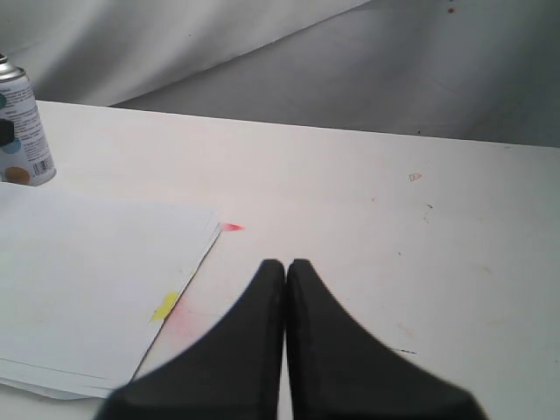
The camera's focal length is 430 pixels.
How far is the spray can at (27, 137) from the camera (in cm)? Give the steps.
Actual size ≈ 12.3 cm
Edges: (27, 184), (28, 79)
Size in pixels = sqrt((28 - 27)^2 + (184 - 79)^2) = 105 px
Distance from the camera = focal length * actual size / size in pixels = 430 * 12.3 / 105 = 50.4 cm
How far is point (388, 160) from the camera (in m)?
0.592
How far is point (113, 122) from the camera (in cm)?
69.5
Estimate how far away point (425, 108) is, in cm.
91.2
